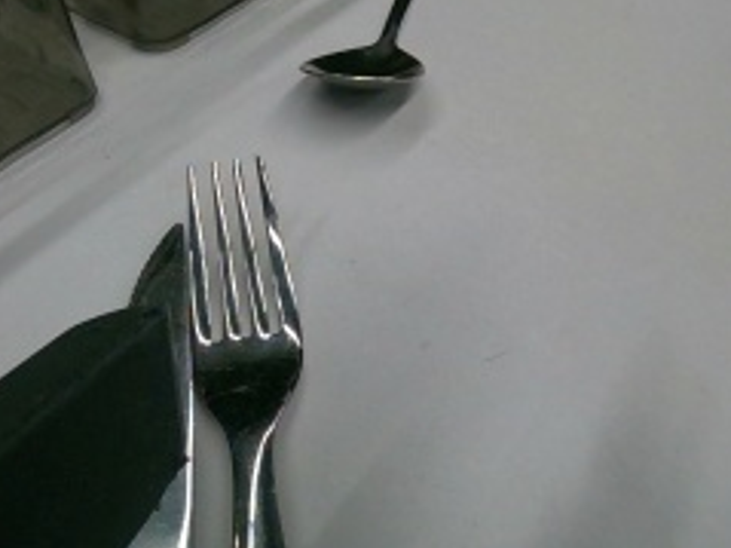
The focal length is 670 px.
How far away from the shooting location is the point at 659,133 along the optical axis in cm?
20.0

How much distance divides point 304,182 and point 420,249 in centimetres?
3.9

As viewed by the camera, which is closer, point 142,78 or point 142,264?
point 142,264

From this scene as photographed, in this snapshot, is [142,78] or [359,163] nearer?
[359,163]

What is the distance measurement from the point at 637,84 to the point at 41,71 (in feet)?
0.592

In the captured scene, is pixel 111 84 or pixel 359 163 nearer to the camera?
pixel 359 163

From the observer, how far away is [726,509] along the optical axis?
0.411 feet

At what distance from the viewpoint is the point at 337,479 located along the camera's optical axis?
0.133 meters

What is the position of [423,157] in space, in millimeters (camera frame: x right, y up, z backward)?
(17, 34, -193)

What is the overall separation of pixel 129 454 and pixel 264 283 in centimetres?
9.0

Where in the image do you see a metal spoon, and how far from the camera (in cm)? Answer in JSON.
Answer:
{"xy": [362, 62], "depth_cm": 20.6}

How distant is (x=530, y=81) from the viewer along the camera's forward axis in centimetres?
21.7

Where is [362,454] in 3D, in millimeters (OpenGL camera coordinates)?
(0, -37, -135)

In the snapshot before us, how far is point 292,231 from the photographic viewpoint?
175 mm

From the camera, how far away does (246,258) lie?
0.169m

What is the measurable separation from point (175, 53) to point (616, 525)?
19.1cm

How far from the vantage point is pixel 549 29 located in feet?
0.776

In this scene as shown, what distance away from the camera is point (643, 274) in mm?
164

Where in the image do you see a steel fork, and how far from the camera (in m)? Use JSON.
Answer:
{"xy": [237, 329], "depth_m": 0.154}
